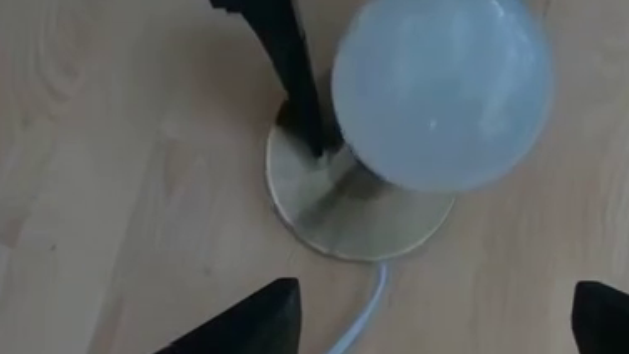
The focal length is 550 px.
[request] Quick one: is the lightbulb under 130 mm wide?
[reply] Yes.
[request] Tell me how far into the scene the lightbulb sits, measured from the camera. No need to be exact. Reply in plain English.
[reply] Depth: 153 mm.
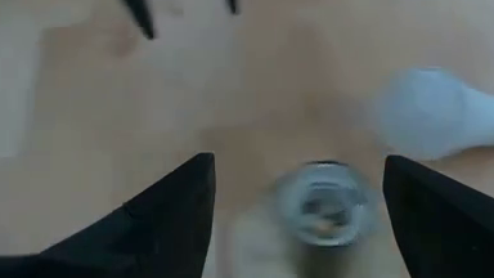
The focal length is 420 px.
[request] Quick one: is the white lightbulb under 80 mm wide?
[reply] Yes.
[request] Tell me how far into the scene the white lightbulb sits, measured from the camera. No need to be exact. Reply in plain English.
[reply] Depth: 247 mm.
